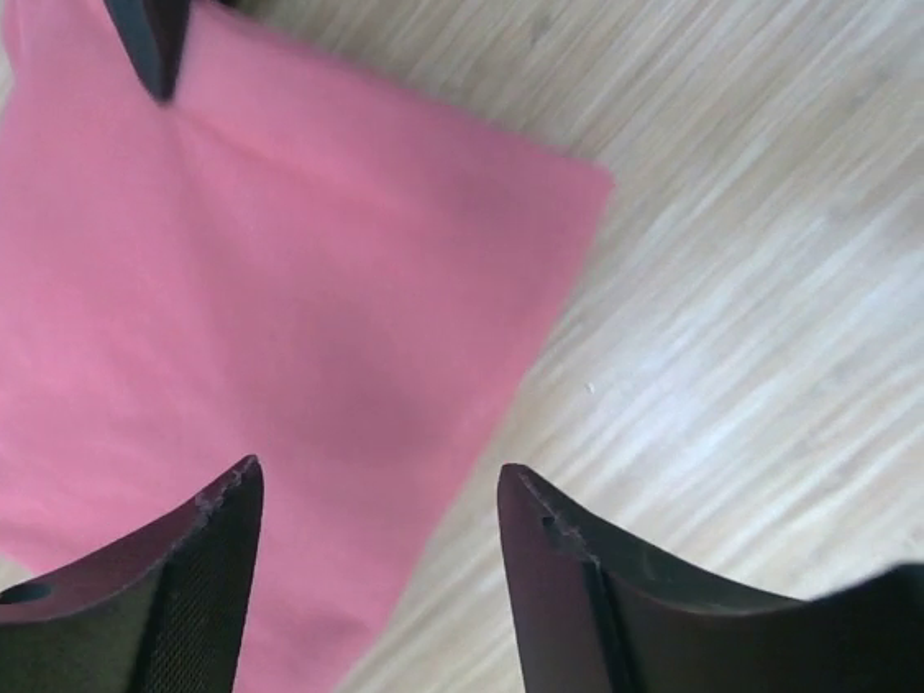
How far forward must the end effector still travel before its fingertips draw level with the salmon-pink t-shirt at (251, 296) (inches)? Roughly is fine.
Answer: 4 inches.
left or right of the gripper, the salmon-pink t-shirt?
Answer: Left.
